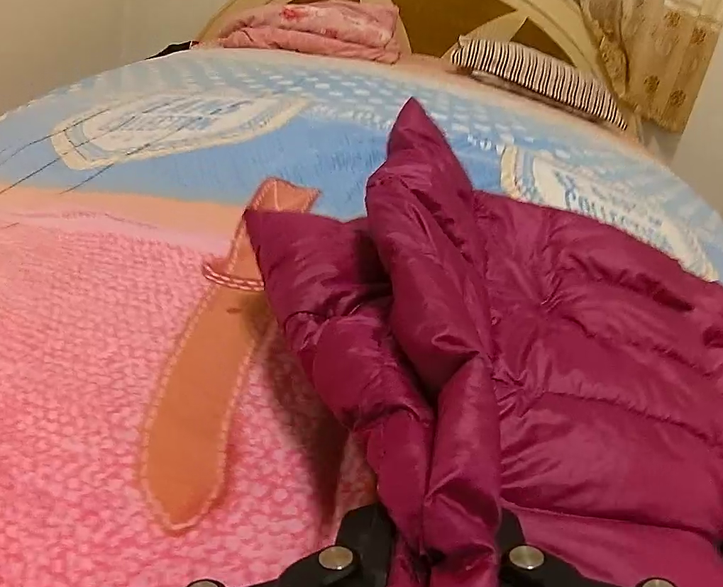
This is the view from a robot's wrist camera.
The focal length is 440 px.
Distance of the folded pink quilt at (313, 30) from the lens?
Around 1149 mm.

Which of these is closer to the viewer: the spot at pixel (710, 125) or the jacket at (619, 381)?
The jacket at (619, 381) is closer.

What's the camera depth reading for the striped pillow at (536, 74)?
About 1241 mm.

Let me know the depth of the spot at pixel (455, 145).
I'd say 535 mm.

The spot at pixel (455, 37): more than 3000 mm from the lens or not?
No.

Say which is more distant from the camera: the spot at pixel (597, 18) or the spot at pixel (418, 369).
The farther one is the spot at pixel (597, 18).

